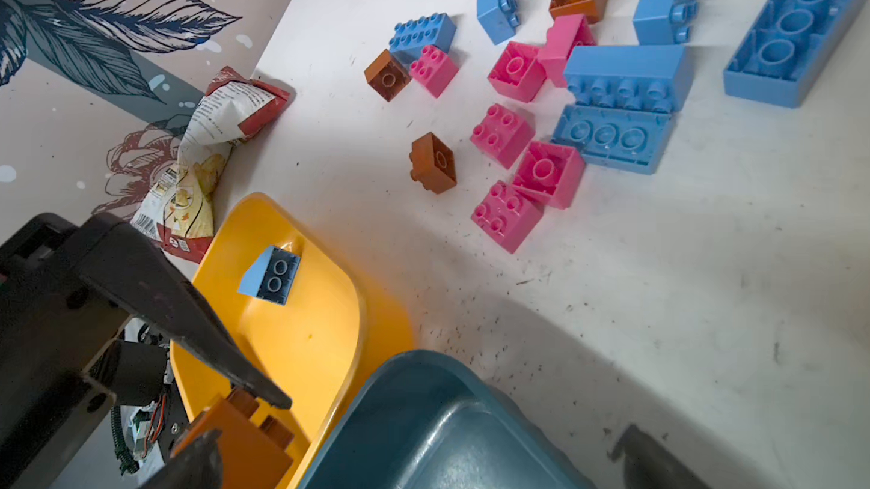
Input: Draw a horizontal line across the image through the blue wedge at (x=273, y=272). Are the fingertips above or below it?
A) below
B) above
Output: A) below
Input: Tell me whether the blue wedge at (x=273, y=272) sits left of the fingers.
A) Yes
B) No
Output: A) Yes
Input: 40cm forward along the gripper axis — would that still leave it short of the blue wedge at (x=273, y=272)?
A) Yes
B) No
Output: B) No
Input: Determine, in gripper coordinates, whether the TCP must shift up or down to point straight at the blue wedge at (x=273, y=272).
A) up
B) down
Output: B) down
